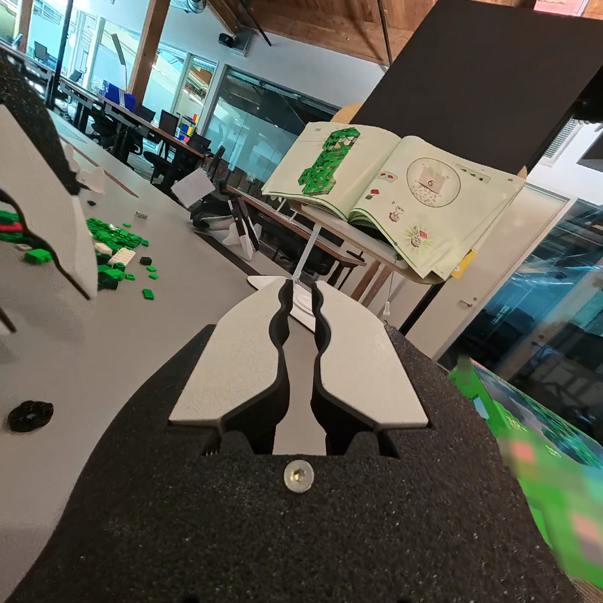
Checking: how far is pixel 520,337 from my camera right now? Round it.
about 320 cm
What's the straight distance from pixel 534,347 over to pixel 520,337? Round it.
about 17 cm
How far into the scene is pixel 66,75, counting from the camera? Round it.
about 458 cm
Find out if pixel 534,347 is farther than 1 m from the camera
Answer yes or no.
yes
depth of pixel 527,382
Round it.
about 296 cm
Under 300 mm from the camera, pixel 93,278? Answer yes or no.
yes
